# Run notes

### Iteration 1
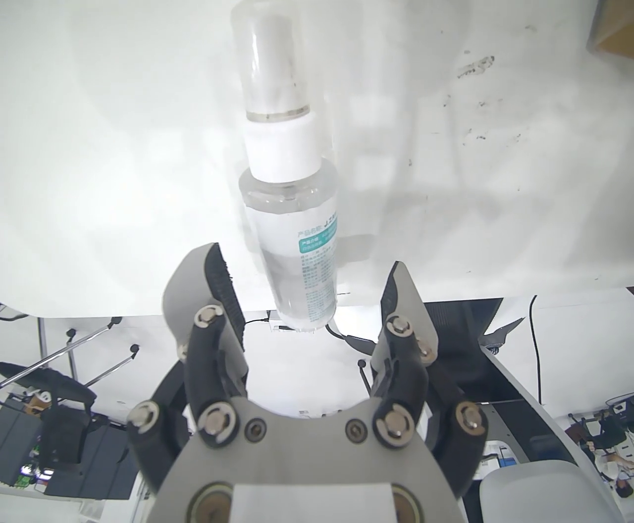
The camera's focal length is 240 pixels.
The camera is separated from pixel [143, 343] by 163.4 centimeters.
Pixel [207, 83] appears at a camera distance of 8.8 centimeters.
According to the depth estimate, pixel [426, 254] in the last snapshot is 14.7 centimeters from the camera.

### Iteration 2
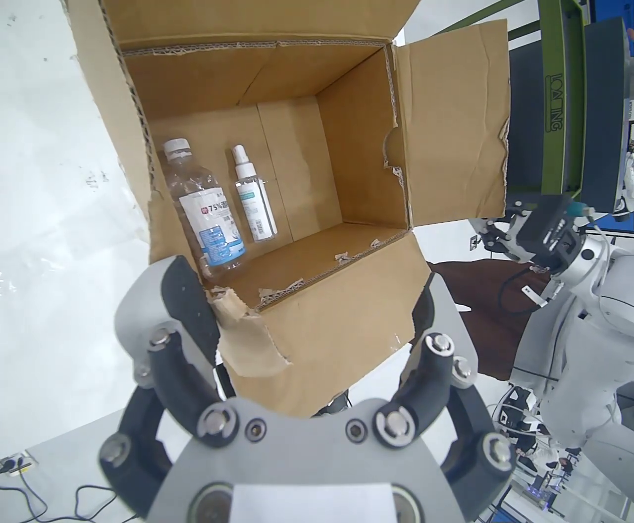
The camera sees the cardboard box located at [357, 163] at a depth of 37.3 centimeters.
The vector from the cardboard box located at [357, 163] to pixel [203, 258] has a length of 27.1 centimeters.
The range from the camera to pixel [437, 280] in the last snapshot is 11.4 centimeters.
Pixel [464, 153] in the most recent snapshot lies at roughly 29.2 centimeters from the camera.
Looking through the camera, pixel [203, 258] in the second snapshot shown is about 29.6 centimeters away.
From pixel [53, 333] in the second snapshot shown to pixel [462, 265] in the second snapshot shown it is 107.8 centimeters.
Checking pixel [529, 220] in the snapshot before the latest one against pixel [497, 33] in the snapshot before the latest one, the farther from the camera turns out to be pixel [529, 220] in the snapshot before the latest one.
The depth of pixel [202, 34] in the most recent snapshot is 17.1 centimeters.
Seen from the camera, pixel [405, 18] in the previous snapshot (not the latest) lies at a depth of 7.1 centimeters.
